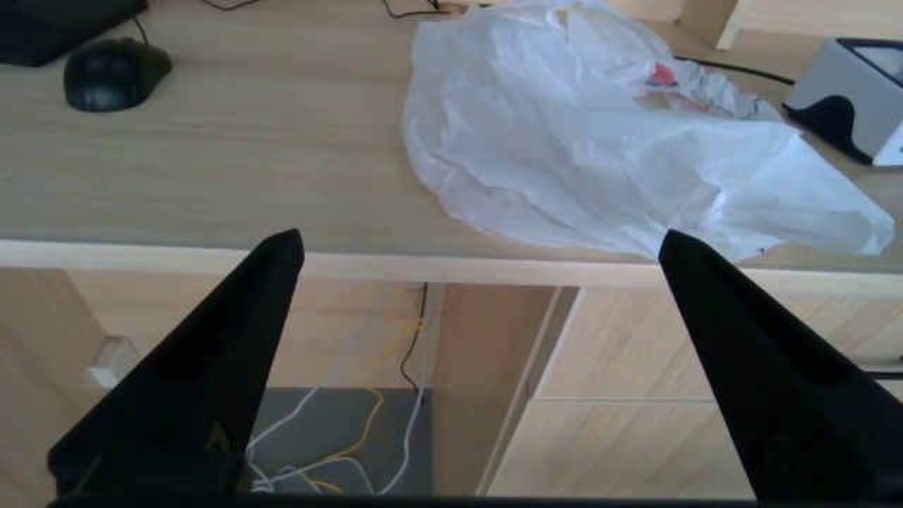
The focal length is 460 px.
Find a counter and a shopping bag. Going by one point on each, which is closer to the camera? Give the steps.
Counter: pixel (254, 155), depth ≈ 32.7 cm
Shopping bag: pixel (593, 127), depth ≈ 21.4 cm
Depths: 21.4 < 32.7
Closer to the camera: shopping bag
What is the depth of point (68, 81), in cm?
34.2
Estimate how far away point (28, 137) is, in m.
0.316
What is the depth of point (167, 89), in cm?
37.7
